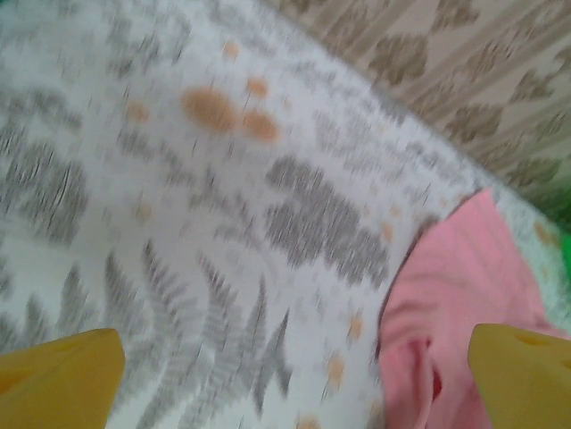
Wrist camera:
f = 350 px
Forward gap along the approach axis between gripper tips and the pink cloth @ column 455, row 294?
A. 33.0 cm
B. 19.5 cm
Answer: B
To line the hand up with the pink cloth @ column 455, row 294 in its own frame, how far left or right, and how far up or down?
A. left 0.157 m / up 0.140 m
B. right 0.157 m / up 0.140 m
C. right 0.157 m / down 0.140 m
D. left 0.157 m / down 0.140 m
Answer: C
